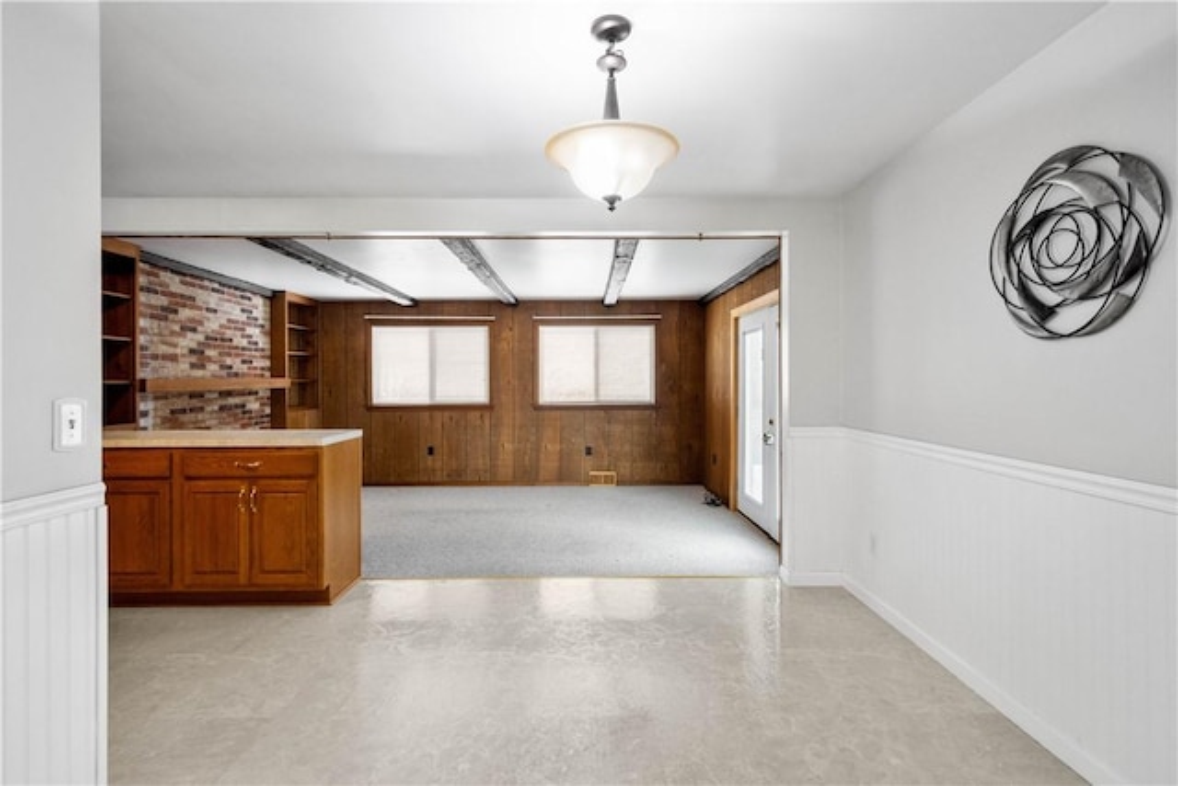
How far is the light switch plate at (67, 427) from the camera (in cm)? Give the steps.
Opposite edges: (69, 398), (69, 450)
True size ≈ 12.6 cm
Size in the image = 450 − 398 = 52 px
Focal length ≈ 620 px
Depth = focal length × true size ÷ size in the image = 620 × 12.6 ÷ 52 = 150.2 cm
